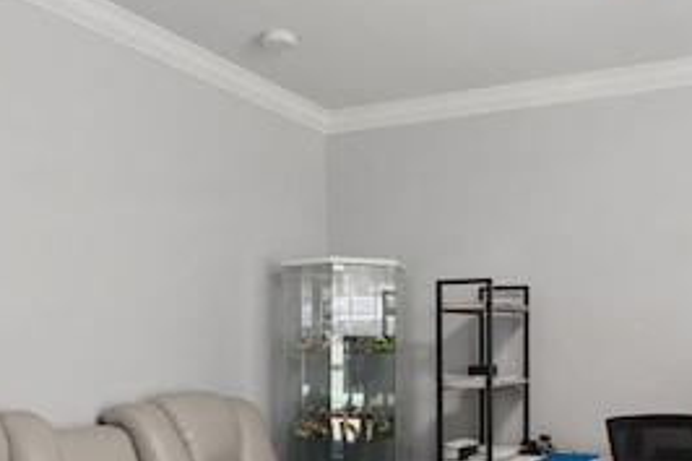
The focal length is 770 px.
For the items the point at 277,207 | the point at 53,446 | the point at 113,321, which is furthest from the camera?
the point at 277,207

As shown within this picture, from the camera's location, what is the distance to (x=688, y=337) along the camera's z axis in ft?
10.8

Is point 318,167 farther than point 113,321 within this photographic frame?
Yes

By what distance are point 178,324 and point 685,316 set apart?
226 centimetres

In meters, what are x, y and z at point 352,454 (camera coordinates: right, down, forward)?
(0.03, 1.08, 3.62)

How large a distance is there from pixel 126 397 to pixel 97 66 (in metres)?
1.28

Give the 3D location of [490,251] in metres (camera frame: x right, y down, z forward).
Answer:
(0.75, 0.11, 3.90)

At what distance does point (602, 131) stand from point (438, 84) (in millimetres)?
839

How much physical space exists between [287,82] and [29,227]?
153cm

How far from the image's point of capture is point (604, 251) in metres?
3.57

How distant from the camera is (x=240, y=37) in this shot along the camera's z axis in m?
3.48

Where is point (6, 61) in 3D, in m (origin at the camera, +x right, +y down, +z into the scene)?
(-1.11, -0.54, 2.94)

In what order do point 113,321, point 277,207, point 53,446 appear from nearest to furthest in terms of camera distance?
point 53,446
point 113,321
point 277,207

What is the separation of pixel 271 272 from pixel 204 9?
131 cm

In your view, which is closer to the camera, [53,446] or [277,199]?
[53,446]

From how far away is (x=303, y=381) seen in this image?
380 centimetres

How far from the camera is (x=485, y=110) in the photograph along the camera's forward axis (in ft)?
13.1

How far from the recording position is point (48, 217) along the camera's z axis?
9.81 ft

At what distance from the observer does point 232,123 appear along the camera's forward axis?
3873mm

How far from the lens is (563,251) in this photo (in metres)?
3.69

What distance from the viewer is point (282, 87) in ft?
13.4

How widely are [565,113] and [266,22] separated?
147cm

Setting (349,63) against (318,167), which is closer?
(349,63)
